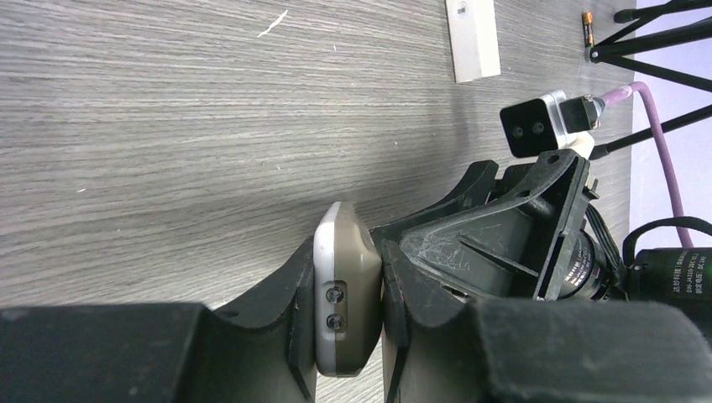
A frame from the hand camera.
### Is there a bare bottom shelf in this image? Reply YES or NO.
NO.

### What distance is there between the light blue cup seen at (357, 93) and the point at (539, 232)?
This photo doesn't show any light blue cup.

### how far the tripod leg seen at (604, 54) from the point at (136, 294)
56.4 centimeters.

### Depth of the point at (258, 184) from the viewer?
20.1 centimeters.

